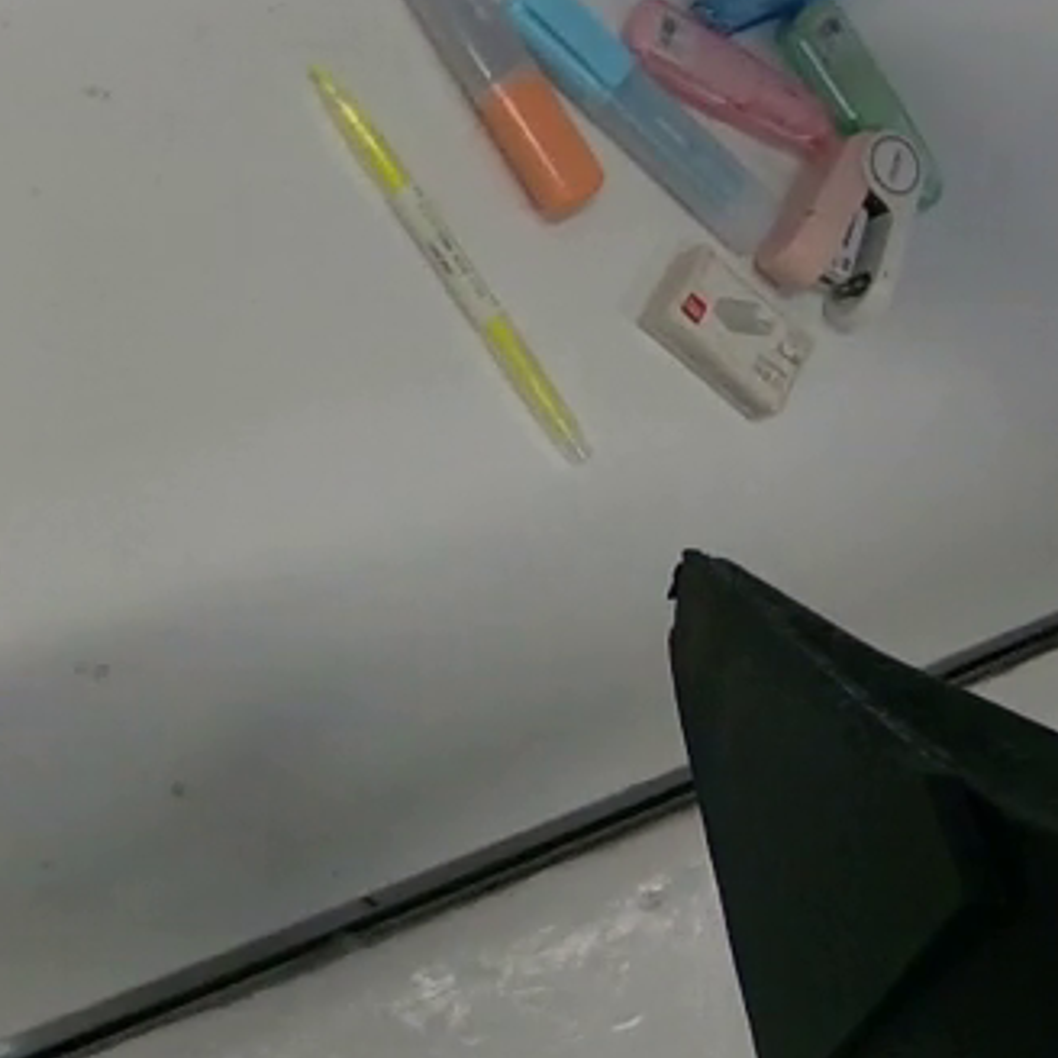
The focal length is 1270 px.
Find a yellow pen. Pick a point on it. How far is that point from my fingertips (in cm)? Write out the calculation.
Where the fingertips would meet: at (319, 572), depth ≈ 14.9 cm
Yellow pen: at (453, 259), depth ≈ 38.5 cm
Ahead = object depth - fingertip depth = 38.5 - 14.9 = 23.6 cm
Right of the fingertips ≈ 3.1 cm
Down from the fingertips ≈ -6.9 cm
Straight-line distance = √(ahead² + right² + down²) = √(23.6² + 3.1² + (-6.9)²) = 24.8 cm
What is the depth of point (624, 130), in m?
0.413
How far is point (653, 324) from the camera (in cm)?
40.9
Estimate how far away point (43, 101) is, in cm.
35.2
